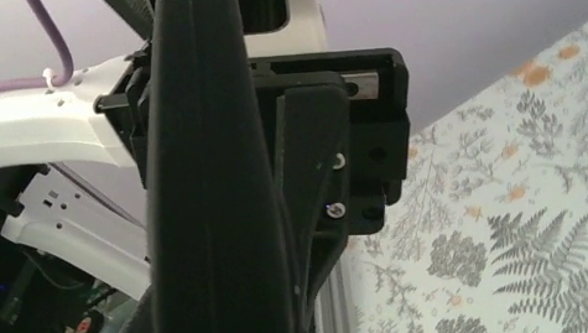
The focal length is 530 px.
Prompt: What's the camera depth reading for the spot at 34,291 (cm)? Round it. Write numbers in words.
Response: three hundred twenty-four centimetres

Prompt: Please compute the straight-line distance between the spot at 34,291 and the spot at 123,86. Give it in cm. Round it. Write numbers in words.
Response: three hundred forty-two centimetres

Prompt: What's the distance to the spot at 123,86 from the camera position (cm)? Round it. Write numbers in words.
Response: thirty-one centimetres

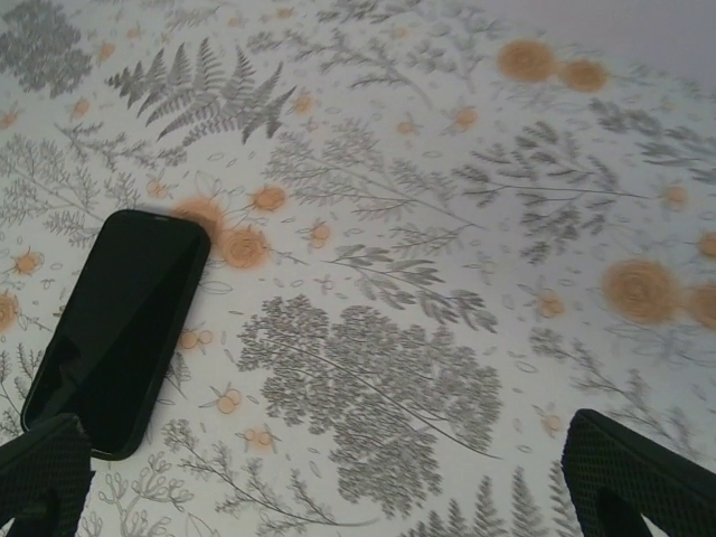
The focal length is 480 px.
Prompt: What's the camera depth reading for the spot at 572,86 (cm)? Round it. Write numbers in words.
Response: thirty-five centimetres

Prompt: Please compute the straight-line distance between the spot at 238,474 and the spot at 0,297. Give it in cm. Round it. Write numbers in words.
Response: twenty-one centimetres

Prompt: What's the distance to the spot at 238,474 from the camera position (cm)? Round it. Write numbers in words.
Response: twenty-six centimetres

